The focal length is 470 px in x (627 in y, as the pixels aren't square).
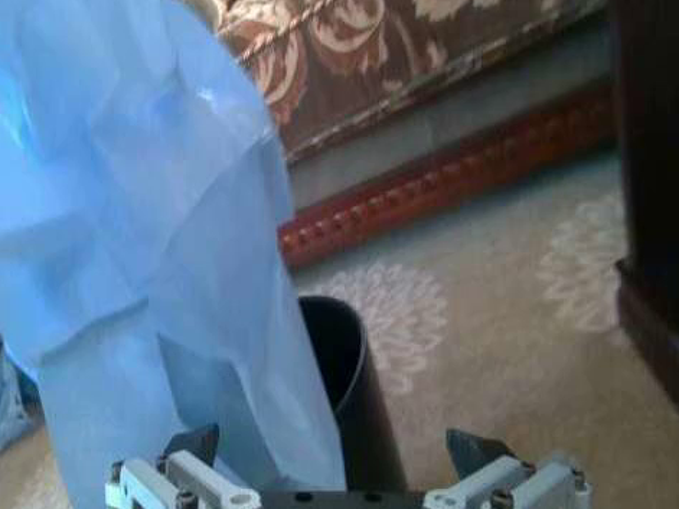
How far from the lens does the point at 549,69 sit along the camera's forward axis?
881 millimetres

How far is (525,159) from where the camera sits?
3.049 ft

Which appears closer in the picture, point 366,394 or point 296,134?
point 366,394

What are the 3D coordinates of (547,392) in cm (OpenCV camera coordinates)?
(26.5, 13.4, 61.8)

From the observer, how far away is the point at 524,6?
78.2 cm

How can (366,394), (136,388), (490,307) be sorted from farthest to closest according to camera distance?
(490,307) > (366,394) > (136,388)

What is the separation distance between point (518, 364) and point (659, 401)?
0.167 meters

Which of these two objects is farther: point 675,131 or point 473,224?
point 473,224

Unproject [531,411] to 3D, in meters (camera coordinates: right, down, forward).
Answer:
(0.240, 0.150, 0.604)

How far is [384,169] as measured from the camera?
3.145 feet

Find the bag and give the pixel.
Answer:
[126,248]

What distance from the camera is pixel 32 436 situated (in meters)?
1.073

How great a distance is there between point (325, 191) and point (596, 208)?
19.74 inches

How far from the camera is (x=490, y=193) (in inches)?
42.29

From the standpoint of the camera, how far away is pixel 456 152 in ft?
3.068

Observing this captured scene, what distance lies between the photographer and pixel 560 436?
56.2 centimetres

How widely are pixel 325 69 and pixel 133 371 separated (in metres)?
0.670

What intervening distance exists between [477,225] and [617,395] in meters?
0.462
